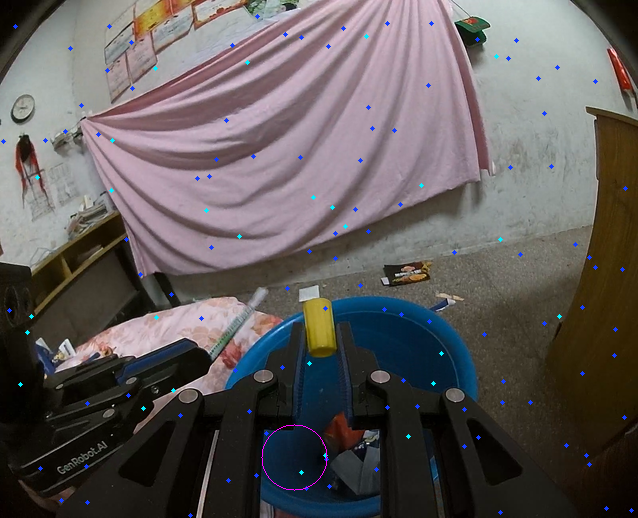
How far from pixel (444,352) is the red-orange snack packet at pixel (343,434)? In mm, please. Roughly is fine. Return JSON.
{"result_mm": 269}

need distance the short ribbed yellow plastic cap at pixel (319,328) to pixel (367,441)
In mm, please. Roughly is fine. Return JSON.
{"result_mm": 358}

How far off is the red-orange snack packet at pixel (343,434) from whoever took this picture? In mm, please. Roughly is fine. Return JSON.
{"result_mm": 360}

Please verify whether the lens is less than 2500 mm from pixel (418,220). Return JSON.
{"result": true}

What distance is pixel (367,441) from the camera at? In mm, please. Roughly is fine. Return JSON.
{"result_mm": 335}

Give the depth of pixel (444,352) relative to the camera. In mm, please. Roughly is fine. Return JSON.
{"result_mm": 214}

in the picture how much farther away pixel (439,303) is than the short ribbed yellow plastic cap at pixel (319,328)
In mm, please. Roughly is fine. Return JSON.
{"result_mm": 738}

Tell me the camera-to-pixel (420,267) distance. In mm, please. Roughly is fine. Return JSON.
{"result_mm": 1075}

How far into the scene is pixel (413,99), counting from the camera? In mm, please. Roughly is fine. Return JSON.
{"result_mm": 701}

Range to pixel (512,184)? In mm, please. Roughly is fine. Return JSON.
{"result_mm": 847}

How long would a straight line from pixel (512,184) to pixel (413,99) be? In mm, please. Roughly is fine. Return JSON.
{"result_mm": 637}

